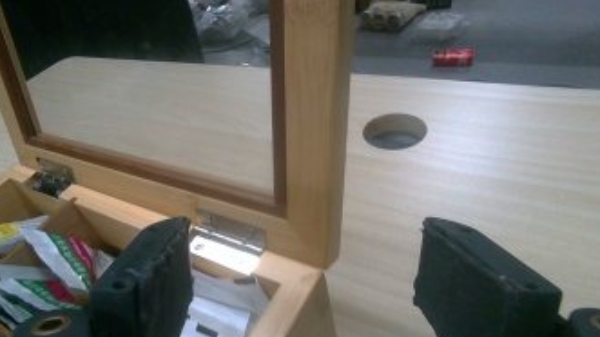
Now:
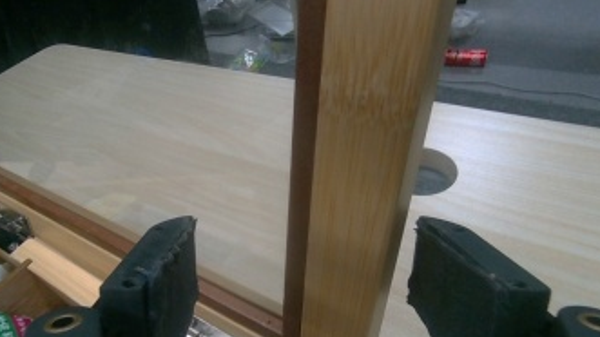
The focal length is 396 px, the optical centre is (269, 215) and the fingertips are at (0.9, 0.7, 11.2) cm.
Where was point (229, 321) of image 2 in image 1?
[235, 207]
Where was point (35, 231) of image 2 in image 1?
[77, 178]
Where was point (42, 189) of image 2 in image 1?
[83, 143]
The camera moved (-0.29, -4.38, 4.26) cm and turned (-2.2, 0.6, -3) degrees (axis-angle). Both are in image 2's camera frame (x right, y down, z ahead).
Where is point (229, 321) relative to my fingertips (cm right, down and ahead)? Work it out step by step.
Same point in image 1: (235, 207)
Lens distortion: small
Without the rotation = (235, 207) rotated by (2.2, -0.6, 3) degrees = (232, 190)
Parallax in y = 190 − 321 = -131 px
Pixels from centre = 190 − 215 = -25 px
Depth = (focal length × move down − pixels from centre × move ahead) ÷ parallax = (396 × (-4.38) − (-25) × 4.26) ÷ (-131) = (-1734.48 − (-106.5)) ÷ (-131) = -1627.98 ÷ (-131) = 12.4 cm
Right of the camera = (x − centre x) × depth ÷ focal length = (229 − 269) × 12.4 ÷ 396 = -1.3 cm
Down from the camera = (y − centre y) × depth ÷ focal length = (321 − 215) × 12.4 ÷ 396 = 3.3 cm
Offset = (right, down, depth) − fingertips = (-1.3, 3.3, 12.4) − (0.9, 0.7, 11.2) = (-2.2, 2.6, 1.2) cm
Between the fingers? no
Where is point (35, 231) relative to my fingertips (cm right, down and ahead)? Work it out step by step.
Same point in image 1: (77, 178)
Lens distortion: small
Without the rotation = (77, 178) rotated by (2.2, -0.6, 3) degrees = (74, 152)
Parallax in y = 152 − 231 = -79 px
Pixels from centre = 152 − 215 = -63 px
Depth = (focal length × move down − pixels from centre × move ahead) ÷ parallax = (396 × (-4.38) − (-63) × 4.26) ÷ (-79) = (-1734.48 − (-268.38)) ÷ (-79) = -1466.1 ÷ (-79) = 18.6 cm
Right of the camera = (x − centre x) × depth ÷ focal length = (35 − 269) × 18.6 ÷ 396 = -11.0 cm
Down from the camera = (y − centre y) × depth ÷ focal length = (231 − 215) × 18.6 ÷ 396 = 0.8 cm
Offset = (right, down, depth) − fingertips = (-11.0, 0.8, 18.6) − (0.9, 0.7, 11.2) = (-11.9, 0.1, 7.4) cm
Between the fingers? no
